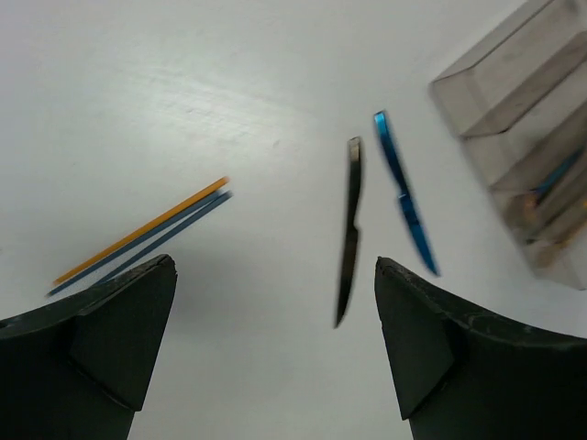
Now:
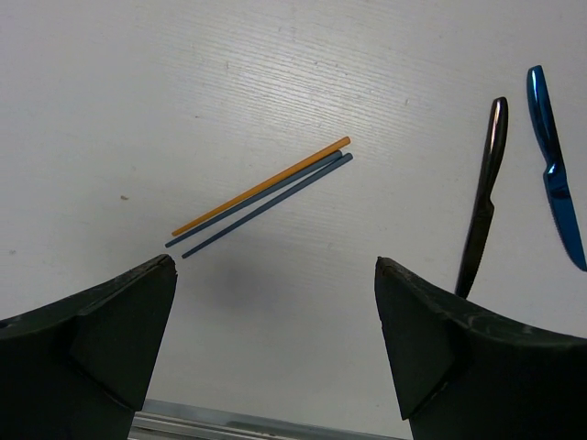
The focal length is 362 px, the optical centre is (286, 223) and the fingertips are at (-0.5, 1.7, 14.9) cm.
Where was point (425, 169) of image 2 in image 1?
[298, 200]
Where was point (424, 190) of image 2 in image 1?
[299, 219]
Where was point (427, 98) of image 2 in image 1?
[294, 139]
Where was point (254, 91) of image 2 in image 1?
[132, 139]
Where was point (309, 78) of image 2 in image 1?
[183, 126]
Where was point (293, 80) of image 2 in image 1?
[168, 128]
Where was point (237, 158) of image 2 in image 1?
[119, 202]
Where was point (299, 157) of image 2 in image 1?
[182, 197]
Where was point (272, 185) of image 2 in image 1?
[159, 224]
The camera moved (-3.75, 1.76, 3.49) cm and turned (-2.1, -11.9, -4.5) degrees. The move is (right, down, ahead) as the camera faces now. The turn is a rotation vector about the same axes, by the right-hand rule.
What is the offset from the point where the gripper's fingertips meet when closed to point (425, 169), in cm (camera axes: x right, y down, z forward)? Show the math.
In image 1: (298, 200)
Lens distortion: small
Corrected for the turn = (298, 200) rotated by (2.1, 11.9, 4.5) degrees = (377, 190)
Parallax in x = 377 - 425 = -48 px
Pixels from centre = 377 - 286 = 91 px
Depth = (focal length · move right - pixels from centre · move ahead) / parallax = (362 · (-3.75) - 91 · 3.49) / (-48) = (-1357.5 - 317.59) / (-48) = -1675.09 / (-48) = 34.9 cm
Right of the camera = (x - centre x) · depth / focal length = (425 - 286) · 34.9 / 362 = 13.4 cm
Down from the camera = (y - centre y) · depth / focal length = (169 - 223) · 34.9 / 362 = -5.2 cm
Offset = (right, down, depth) - fingertips = (13.4, -5.2, 34.9) - (-0.5, 1.7, 14.9) = (13.9, -6.9, 20.0) cm
Is that point where the fingertips would close? no
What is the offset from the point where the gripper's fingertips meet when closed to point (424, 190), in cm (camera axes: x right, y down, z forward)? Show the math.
In image 1: (299, 219)
Lens distortion: small
Corrected for the turn = (299, 219) rotated by (2.1, 11.9, 4.5) degrees = (377, 209)
Parallax in x = 377 - 424 = -47 px
Pixels from centre = 377 - 286 = 91 px
Depth = (focal length · move right - pixels from centre · move ahead) / parallax = (362 · (-3.75) - 91 · 3.49) / (-47) = (-1357.5 - 317.59) / (-47) = -1675.09 / (-47) = 35.6 cm
Right of the camera = (x - centre x) · depth / focal length = (424 - 286) · 35.6 / 362 = 13.6 cm
Down from the camera = (y - centre y) · depth / focal length = (190 - 223) · 35.6 / 362 = -3.2 cm
Offset = (right, down, depth) - fingertips = (13.6, -3.2, 35.6) - (-0.5, 1.7, 14.9) = (14.1, -4.9, 20.7) cm
Is that point where the fingertips would close? no
